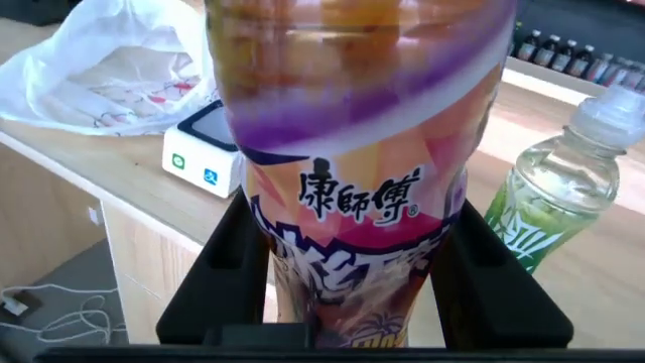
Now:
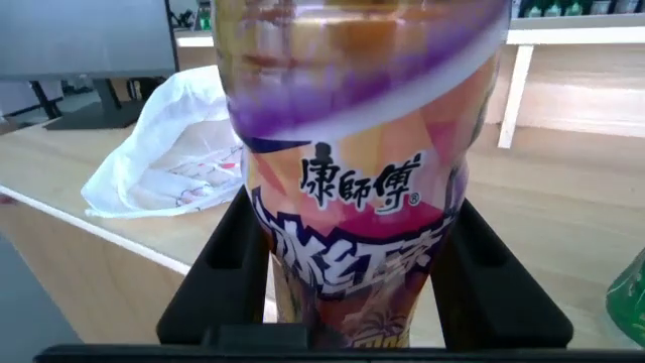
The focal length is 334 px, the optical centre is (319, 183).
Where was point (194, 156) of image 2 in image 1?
[121, 80]
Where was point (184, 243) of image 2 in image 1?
[100, 165]
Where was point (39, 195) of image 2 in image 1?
out of view
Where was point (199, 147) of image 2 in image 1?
[128, 72]
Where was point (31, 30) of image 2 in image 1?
out of view
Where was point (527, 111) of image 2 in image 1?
hidden
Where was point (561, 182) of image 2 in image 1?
hidden
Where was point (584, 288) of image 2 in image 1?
hidden
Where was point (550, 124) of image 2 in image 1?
hidden
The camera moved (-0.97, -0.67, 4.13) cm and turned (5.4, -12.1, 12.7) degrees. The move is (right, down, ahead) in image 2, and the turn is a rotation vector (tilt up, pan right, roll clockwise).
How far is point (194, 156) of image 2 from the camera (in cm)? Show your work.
Same point in image 1: (121, 80)
Lens distortion: small
Corrected for the turn = (121, 80) rotated by (-5.4, 12.1, -12.7) degrees = (197, 155)
Parallax in x = 197 - 194 = 3 px, too small to triangulate
Depth by eye: about 61.5 cm
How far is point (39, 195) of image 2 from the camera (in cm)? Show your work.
Same point in image 1: out of view, so can't triangulate
Depth by eye: about 53.9 cm
